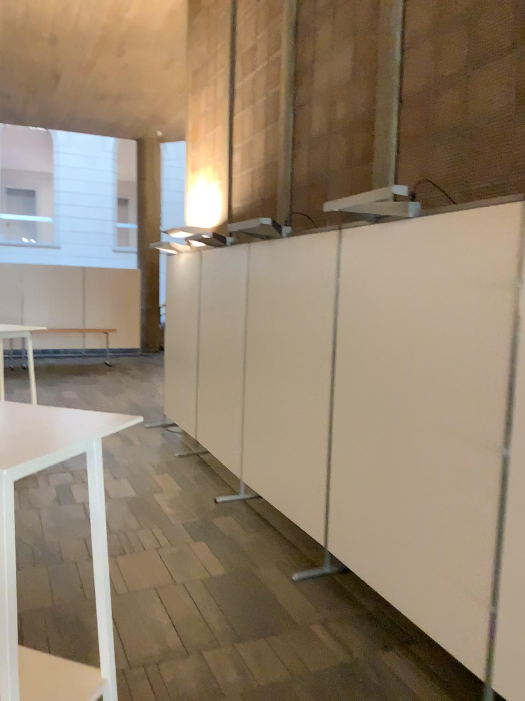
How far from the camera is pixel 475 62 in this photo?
254cm

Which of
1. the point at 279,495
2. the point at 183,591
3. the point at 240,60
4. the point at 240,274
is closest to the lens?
the point at 183,591

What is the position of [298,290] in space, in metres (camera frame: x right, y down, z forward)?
(0.23, -0.32, 3.58)

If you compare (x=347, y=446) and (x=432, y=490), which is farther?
(x=347, y=446)

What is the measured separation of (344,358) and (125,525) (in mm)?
1912

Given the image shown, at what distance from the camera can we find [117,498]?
4.27 meters

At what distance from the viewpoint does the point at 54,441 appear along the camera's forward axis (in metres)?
1.56

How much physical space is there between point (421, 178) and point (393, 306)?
698 millimetres

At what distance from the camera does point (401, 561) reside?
2.66 metres

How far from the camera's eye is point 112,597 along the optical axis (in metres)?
2.97

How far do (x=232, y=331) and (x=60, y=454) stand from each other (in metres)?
3.00

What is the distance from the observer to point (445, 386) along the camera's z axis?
2.38 metres

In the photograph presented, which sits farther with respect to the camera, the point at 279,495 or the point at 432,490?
the point at 279,495

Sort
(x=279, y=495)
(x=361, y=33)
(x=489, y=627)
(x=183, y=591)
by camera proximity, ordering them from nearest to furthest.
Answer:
(x=489, y=627), (x=183, y=591), (x=361, y=33), (x=279, y=495)

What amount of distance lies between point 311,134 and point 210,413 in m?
2.38

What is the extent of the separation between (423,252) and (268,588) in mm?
1920

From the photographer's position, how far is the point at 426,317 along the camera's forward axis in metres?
2.49

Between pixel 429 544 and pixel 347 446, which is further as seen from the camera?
pixel 347 446

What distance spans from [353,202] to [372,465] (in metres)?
1.28

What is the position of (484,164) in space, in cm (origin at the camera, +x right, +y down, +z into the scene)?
(96, -77, 251)

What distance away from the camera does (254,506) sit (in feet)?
14.0

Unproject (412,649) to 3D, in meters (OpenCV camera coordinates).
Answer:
(0.68, 1.37, 2.60)

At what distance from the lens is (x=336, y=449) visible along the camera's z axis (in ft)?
10.4
